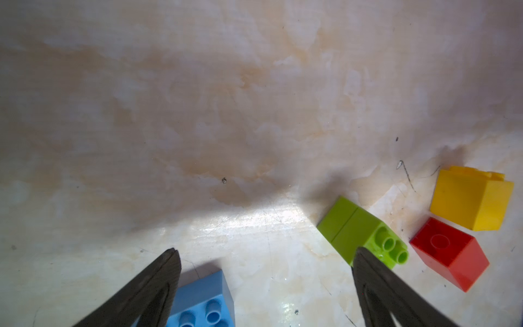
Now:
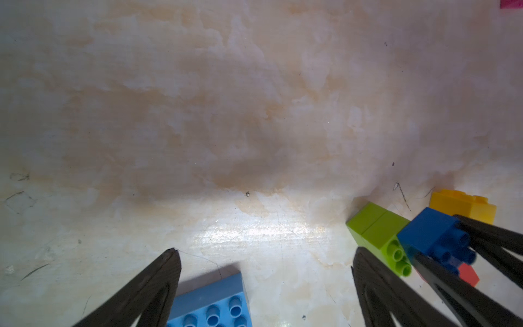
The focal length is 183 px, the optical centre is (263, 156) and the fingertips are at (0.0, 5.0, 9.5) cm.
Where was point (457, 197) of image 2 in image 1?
[468, 174]
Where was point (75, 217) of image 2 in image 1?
[3, 218]
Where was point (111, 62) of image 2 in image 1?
[20, 10]
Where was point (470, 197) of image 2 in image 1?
[484, 174]
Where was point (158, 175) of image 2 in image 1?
[107, 161]
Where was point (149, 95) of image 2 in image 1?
[82, 56]
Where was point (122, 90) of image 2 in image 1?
[42, 50]
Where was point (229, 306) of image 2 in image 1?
[206, 312]
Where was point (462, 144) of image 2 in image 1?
[476, 114]
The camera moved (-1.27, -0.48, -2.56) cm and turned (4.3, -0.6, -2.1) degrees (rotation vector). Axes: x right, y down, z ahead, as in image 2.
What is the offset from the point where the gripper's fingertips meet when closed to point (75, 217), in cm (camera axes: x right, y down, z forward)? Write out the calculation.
Match in image 1: (3, 218)
Lens distortion: small
Corrected for the turn = (3, 218) rotated by (-4.3, 0.6, 2.1) degrees = (0, 223)
Parallax in x = 0 − 75 = -75 px
Pixels from centre = 0 − 263 = -263 px
Depth = (focal length × move right − pixels from centre × move ahead) ÷ parallax = (183 × (-1.27) − (-263) × (-2.56)) ÷ (-75) = (-232.41 − 673.28) ÷ (-75) = -905.69 ÷ (-75) = 12.1 cm
Right of the camera ≈ -12.5 cm
Down from the camera ≈ 3.8 cm
Offset = (right, down, depth) − fingertips = (-12.5, 3.8, 12.1) − (0.0, 5.0, 9.5) = (-12.5, -1.2, 2.6) cm
Would closing now pinch that exact spot? no
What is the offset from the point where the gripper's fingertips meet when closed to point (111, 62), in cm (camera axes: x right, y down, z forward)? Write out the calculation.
Match in image 1: (20, 10)
Lens distortion: small
Corrected for the turn = (20, 10) rotated by (-4.3, 0.6, 2.1) degrees = (43, 25)
Parallax in x = 43 − 111 = -68 px
Pixels from centre = 43 − 263 = -220 px
Depth = (focal length × move right − pixels from centre × move ahead) ÷ parallax = (183 × (-1.27) − (-220) × (-2.56)) ÷ (-68) = (-232.41 − 563.2) ÷ (-68) = -795.61 ÷ (-68) = 11.7 cm
Right of the camera ≈ -9.8 cm
Down from the camera ≈ -5.6 cm
Offset = (right, down, depth) − fingertips = (-9.8, -5.6, 11.7) − (0.0, 5.0, 9.5) = (-9.8, -10.6, 2.2) cm
Would closing now pinch that exact spot? no
